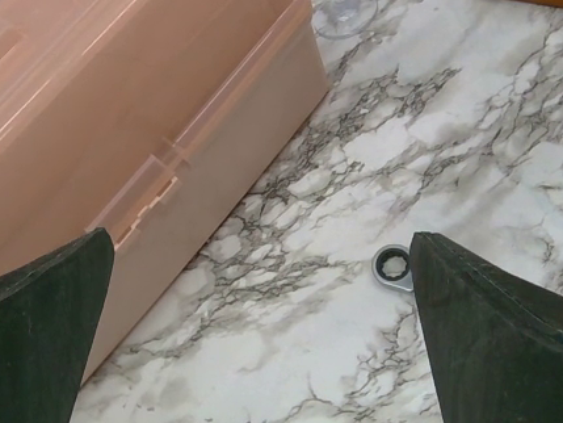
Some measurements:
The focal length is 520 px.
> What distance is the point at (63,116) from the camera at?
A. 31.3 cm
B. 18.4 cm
A
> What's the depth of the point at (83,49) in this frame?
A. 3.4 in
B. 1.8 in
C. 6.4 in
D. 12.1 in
D
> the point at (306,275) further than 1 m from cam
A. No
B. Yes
A
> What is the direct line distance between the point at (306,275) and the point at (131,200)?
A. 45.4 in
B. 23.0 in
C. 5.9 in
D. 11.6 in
C
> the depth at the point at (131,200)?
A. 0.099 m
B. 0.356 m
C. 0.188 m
B
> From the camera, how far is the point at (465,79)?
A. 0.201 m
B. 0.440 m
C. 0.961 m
B
